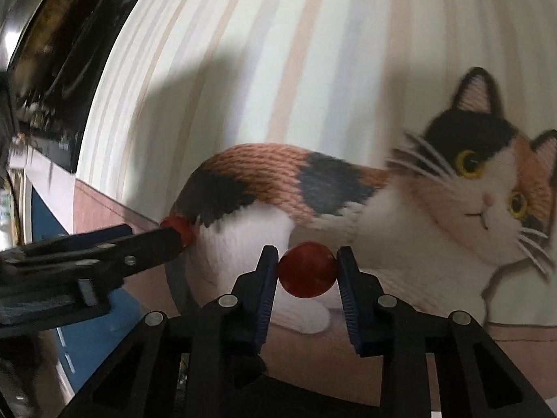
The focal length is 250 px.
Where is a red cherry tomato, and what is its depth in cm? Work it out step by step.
Pixel: (309, 268)
Edges: (281, 285), (333, 256)
Size in pixels = √((333 − 281)² + (285 − 256)²) = 60 px
True size ≈ 2.7 cm
Distance = focal length × true size / size in pixels = 250 × 2.7 / 60 = 11.2 cm
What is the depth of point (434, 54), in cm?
12.2
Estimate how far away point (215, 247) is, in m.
0.155
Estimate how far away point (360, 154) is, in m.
0.133
